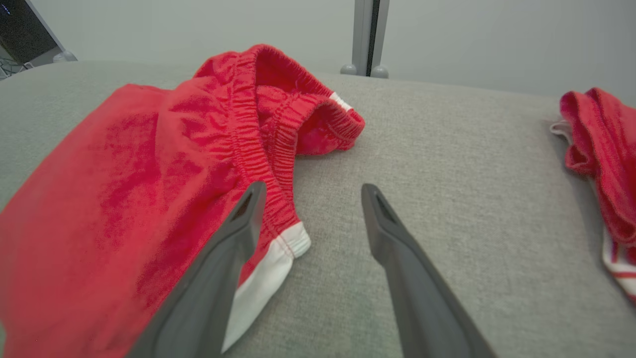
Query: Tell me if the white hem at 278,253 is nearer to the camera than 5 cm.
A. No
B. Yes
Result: A
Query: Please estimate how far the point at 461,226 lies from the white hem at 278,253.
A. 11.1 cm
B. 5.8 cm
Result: A
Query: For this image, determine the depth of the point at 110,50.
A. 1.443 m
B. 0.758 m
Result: B
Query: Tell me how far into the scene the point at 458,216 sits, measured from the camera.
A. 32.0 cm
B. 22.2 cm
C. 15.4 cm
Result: C
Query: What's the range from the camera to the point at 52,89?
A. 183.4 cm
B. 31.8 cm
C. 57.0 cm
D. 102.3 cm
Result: B
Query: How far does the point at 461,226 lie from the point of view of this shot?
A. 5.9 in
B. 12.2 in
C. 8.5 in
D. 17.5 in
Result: A
